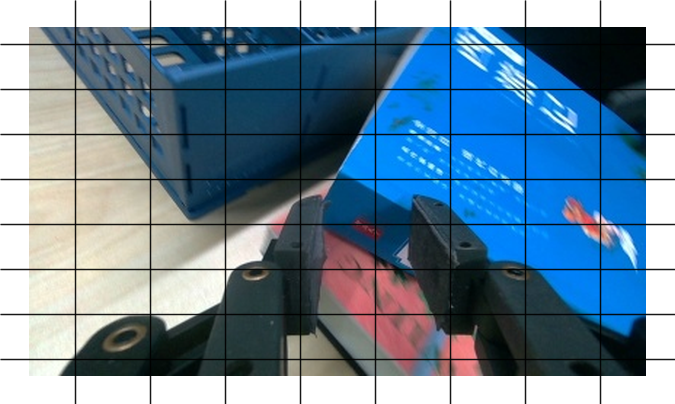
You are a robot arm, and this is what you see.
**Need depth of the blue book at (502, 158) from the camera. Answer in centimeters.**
About 15.1 centimeters from the camera.

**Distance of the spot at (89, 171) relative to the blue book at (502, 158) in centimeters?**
It comes to 22.6 centimeters.

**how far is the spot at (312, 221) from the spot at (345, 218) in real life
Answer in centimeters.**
Around 3.1 centimeters.

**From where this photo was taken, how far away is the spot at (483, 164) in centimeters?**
The camera is 14.0 centimeters from the spot at (483, 164).

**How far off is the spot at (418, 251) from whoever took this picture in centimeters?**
Close to 9.3 centimeters.

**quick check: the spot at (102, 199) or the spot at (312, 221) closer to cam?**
The spot at (312, 221) sits closer.

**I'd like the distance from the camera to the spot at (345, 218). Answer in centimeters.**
The camera is 11.3 centimeters from the spot at (345, 218).

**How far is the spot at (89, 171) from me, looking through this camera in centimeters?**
The spot at (89, 171) sits about 18.2 centimeters away.

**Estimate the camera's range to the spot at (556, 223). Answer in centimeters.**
Roughly 13.2 centimeters.

